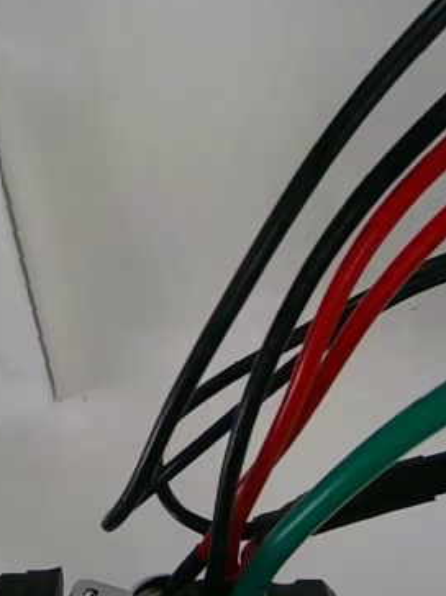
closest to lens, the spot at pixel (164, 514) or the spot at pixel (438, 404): spot at pixel (438, 404)
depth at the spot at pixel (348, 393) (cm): 25.0
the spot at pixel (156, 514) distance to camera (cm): 35.2
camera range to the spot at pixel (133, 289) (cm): 32.0
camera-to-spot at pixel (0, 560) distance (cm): 51.2
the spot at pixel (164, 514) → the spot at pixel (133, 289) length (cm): 12.5
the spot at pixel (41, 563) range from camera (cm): 46.2
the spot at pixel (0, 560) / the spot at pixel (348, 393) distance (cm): 39.2
